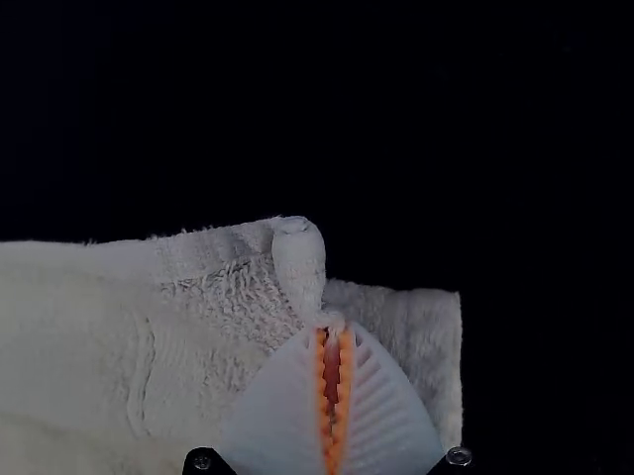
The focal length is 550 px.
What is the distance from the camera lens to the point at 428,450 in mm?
89

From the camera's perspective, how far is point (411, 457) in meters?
0.088

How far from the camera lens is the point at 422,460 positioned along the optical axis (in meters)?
0.088
